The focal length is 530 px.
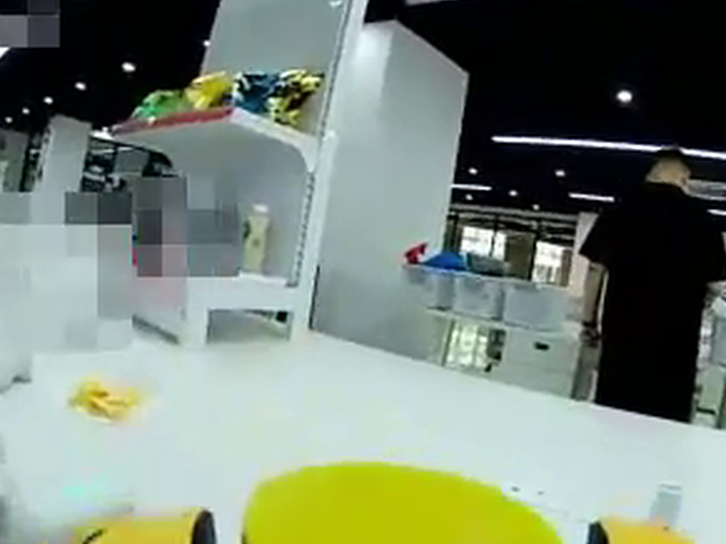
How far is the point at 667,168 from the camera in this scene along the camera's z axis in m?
1.85

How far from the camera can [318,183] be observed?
1.35m

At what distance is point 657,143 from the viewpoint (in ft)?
14.94

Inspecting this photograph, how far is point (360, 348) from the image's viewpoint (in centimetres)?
141.7

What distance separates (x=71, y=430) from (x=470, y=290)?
2433mm

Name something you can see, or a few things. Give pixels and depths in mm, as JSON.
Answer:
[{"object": "tabletop", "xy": [407, 420], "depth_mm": 837}]

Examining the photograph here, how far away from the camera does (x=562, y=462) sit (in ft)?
2.28

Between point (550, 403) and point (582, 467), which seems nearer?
point (582, 467)

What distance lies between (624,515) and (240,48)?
5.449 feet

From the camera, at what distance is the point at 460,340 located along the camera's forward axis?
2.87 meters

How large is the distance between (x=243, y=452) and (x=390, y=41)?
2.91 m

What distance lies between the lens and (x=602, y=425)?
35.62 inches

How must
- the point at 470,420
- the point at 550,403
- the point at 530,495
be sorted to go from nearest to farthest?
the point at 530,495 < the point at 470,420 < the point at 550,403

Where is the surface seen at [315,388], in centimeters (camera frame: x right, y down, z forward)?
(-8.9, 21.5, 95.9)

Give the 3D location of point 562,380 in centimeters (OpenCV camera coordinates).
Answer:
(95.8, 52.9, 237.5)

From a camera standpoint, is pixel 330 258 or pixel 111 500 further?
pixel 330 258

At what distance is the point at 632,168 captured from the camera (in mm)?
4887

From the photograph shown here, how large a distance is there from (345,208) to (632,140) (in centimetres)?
328.9
